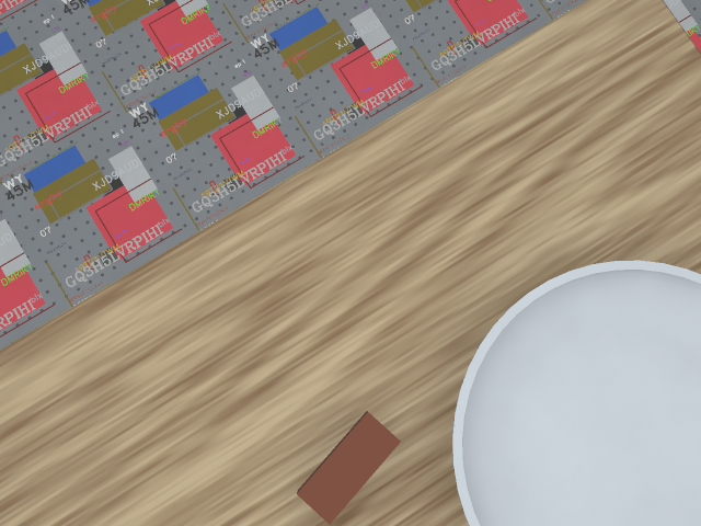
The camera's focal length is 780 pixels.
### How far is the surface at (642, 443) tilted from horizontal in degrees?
0

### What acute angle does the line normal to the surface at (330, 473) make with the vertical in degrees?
0

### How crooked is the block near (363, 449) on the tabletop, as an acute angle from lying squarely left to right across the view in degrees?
48

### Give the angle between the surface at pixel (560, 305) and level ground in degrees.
27

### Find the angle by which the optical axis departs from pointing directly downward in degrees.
9

